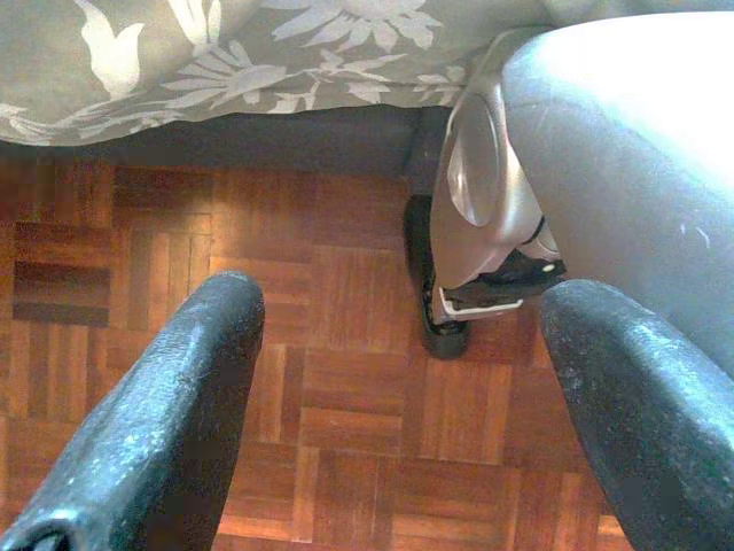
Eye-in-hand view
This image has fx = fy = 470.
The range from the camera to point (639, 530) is 0.069 metres.
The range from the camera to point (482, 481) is 0.633 metres.
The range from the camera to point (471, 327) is 0.629 metres.
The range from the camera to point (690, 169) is 0.095 metres.
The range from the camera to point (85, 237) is 0.641 metres.
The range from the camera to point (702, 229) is 0.090 metres.
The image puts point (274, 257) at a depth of 0.631 metres.
